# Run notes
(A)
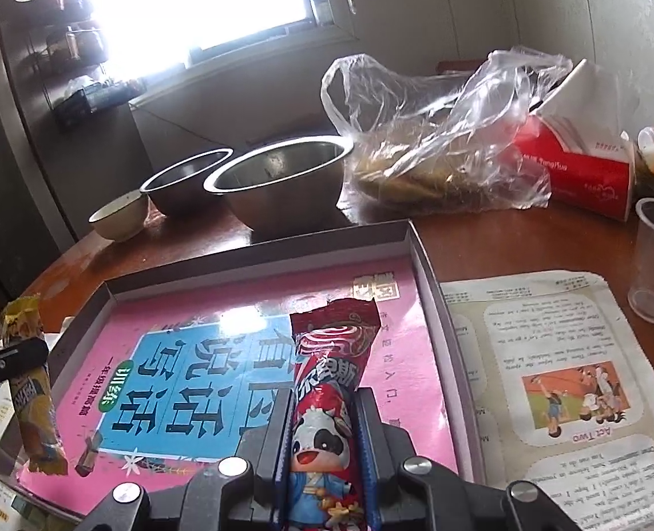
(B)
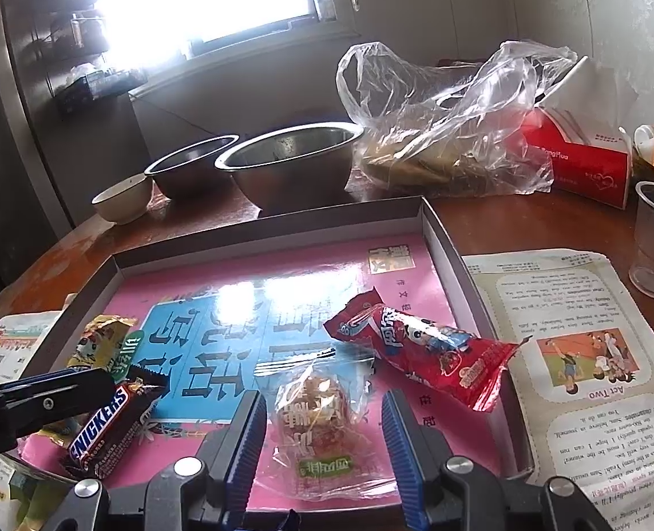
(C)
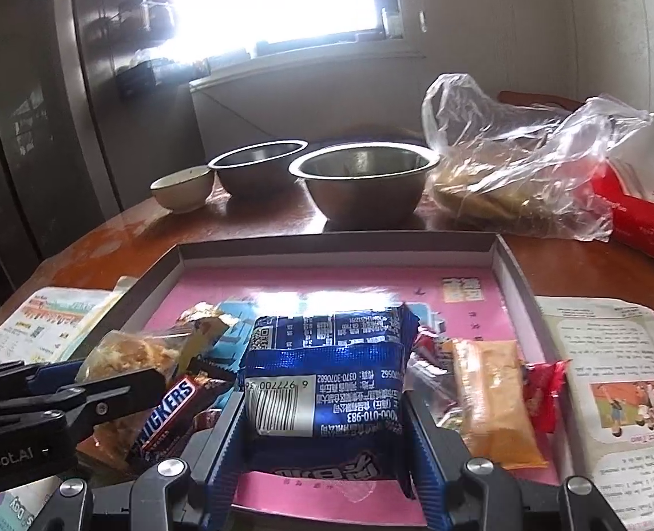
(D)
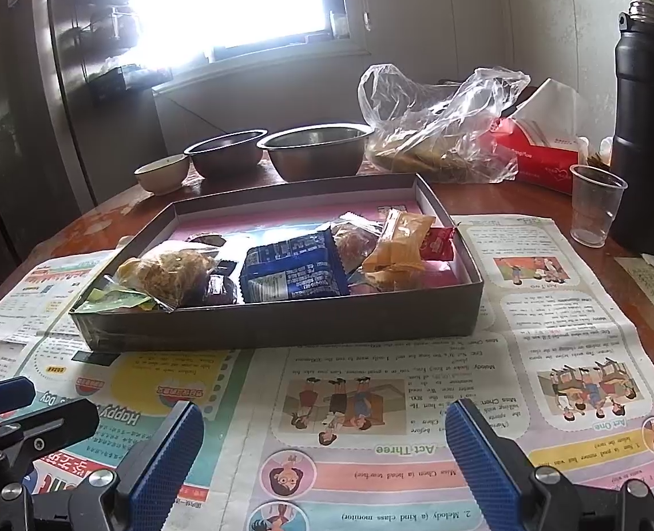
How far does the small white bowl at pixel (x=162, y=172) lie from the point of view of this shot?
57.7 cm

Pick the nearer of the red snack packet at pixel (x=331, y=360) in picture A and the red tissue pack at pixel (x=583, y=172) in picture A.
the red snack packet

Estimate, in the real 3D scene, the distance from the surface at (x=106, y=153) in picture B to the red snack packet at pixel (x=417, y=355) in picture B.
127.3 cm

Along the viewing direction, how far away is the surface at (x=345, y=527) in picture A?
6.6 cm

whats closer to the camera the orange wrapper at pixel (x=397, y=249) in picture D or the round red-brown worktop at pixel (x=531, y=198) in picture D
the orange wrapper

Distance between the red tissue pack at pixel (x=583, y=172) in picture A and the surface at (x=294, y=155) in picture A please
34.4 cm

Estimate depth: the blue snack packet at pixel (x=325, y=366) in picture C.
10.9 cm

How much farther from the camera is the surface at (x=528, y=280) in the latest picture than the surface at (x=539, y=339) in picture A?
6.5 cm

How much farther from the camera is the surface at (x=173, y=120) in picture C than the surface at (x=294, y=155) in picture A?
71.2 cm

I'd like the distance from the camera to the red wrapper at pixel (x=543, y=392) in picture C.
13.5 cm

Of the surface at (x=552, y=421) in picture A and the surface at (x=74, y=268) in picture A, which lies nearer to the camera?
the surface at (x=552, y=421) in picture A

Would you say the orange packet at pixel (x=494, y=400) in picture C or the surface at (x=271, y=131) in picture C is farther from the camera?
the surface at (x=271, y=131) in picture C

